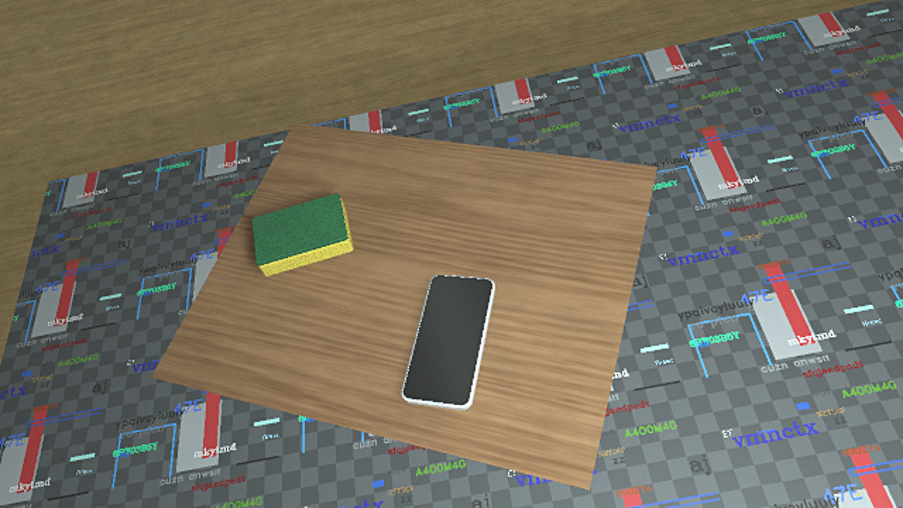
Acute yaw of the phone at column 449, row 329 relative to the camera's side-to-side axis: 78°
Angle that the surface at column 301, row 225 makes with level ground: 0°
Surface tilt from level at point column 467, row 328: 0°
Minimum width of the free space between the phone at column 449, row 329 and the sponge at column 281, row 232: 10.3 centimetres
